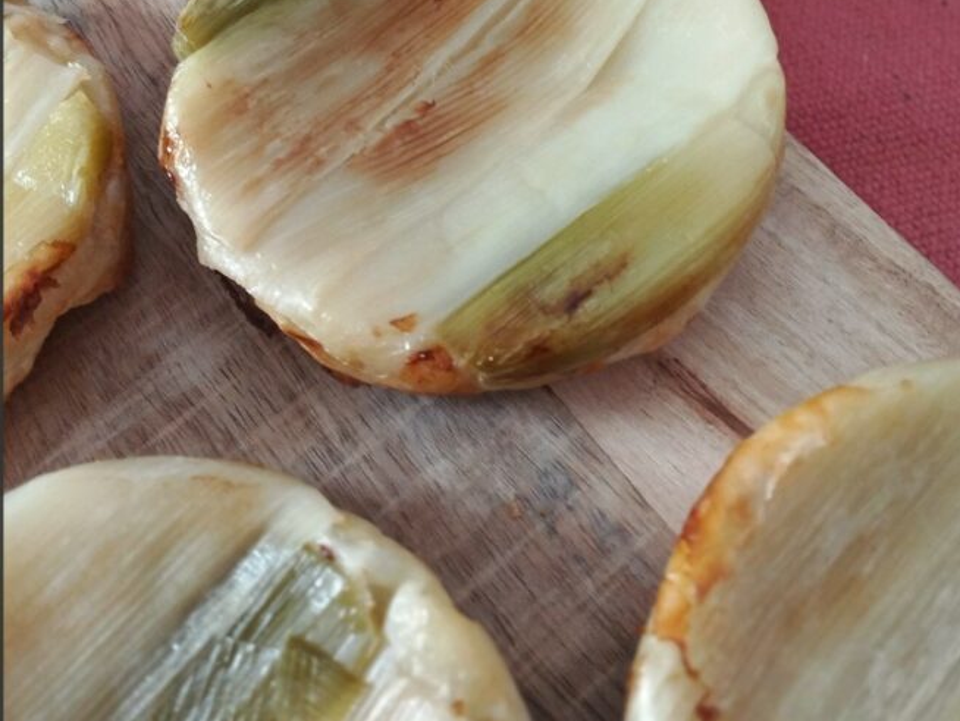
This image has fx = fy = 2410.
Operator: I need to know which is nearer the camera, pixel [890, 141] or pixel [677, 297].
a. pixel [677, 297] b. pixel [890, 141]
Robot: a
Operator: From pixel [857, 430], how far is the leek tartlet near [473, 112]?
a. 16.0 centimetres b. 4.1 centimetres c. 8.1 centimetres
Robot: c
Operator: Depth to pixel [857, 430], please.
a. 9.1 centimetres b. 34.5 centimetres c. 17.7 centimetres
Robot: b
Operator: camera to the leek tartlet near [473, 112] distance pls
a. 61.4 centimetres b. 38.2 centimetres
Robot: b
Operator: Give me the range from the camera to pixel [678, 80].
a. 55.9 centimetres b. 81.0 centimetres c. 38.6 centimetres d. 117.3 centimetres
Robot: c
